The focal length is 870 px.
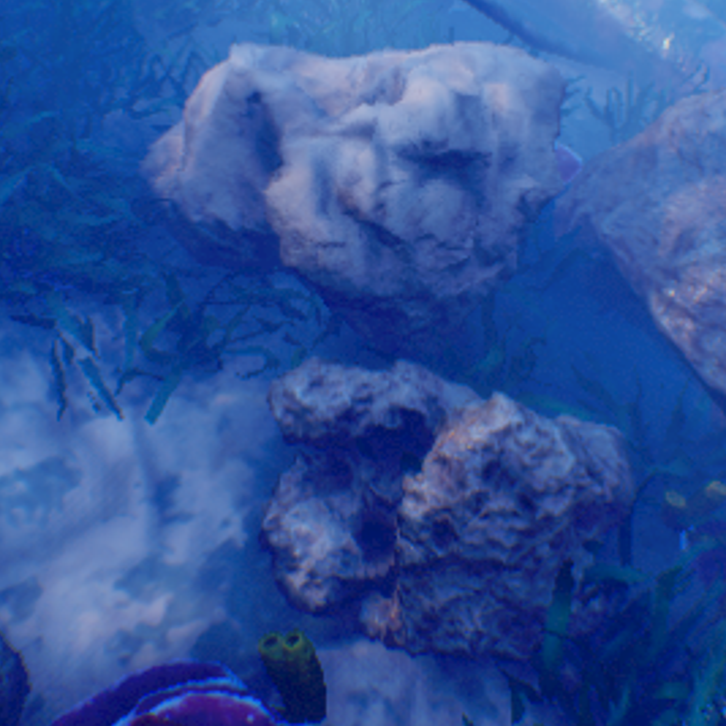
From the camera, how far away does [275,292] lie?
6.88 metres

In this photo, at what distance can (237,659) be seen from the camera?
5.25 meters

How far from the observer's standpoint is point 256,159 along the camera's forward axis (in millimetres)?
6657

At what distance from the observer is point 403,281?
20.4 feet

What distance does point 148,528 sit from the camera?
6.07 m

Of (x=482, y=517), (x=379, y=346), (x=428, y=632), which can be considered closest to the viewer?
(x=482, y=517)

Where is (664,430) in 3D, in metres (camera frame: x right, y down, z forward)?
(2.40, 0.48, 7.06)

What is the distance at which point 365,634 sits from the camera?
5.32 meters

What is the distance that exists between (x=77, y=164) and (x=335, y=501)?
369cm

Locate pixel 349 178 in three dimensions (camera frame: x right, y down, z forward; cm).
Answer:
(-9, -128, 579)

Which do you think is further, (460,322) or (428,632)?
(460,322)

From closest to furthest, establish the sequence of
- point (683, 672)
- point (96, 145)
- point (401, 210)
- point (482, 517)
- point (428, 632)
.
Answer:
1. point (482, 517)
2. point (428, 632)
3. point (683, 672)
4. point (401, 210)
5. point (96, 145)

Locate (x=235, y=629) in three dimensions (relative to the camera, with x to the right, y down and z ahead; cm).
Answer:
(-71, 144, 539)

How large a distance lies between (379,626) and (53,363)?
3.25 m

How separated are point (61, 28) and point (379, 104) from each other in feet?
11.8

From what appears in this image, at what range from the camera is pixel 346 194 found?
5833 millimetres

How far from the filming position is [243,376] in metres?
6.69

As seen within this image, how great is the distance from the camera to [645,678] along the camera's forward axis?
5.50 m

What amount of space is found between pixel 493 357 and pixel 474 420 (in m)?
1.69

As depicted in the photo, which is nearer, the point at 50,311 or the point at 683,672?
the point at 683,672

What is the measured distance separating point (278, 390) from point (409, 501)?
1.26m

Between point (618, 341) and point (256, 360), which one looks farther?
point (618, 341)

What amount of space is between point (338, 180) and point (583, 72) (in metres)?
7.03
